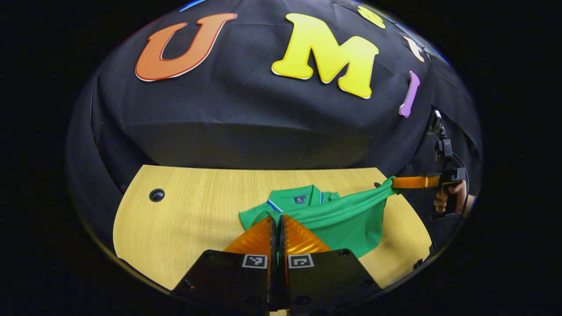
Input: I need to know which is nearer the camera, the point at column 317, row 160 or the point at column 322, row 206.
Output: point at column 322, row 206
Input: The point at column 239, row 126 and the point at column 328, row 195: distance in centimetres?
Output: 35.5
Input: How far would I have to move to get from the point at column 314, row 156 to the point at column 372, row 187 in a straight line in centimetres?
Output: 30.9
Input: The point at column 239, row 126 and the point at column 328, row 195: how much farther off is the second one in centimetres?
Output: 6.8
